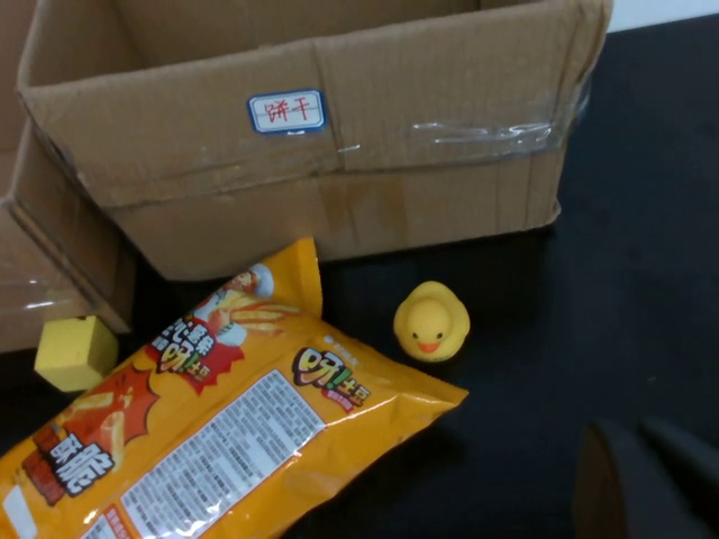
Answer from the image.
Who's closer to the camera, point (328, 481) or point (536, 353)?
Answer:
Point (328, 481)
Relative to the camera, is point (278, 134) nearer than point (583, 247)? (yes/no)
Answer:
Yes
Measure point (378, 345) to point (583, 247), straight line.
Answer:
156mm
Depth to point (378, 345), please.
Answer:
444mm
the camera and point (563, 416) less than 300mm apart? (yes/no)
Answer:
No
depth of point (611, 357)
Answer:
419mm
Please estimate how far point (563, 416) lies from point (328, 481).
Answer:
145mm
